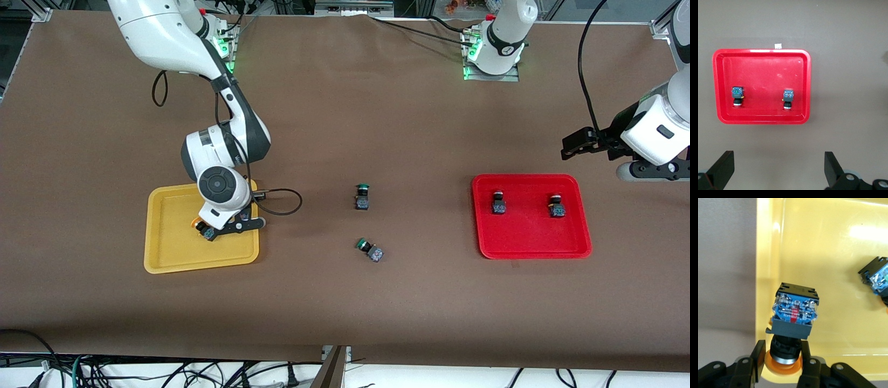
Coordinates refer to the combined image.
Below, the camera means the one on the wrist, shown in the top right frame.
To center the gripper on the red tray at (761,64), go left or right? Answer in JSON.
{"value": "left"}
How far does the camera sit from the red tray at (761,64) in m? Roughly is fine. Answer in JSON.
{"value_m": 0.54}
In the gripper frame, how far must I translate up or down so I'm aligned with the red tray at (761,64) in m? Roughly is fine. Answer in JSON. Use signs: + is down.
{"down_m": -0.14}
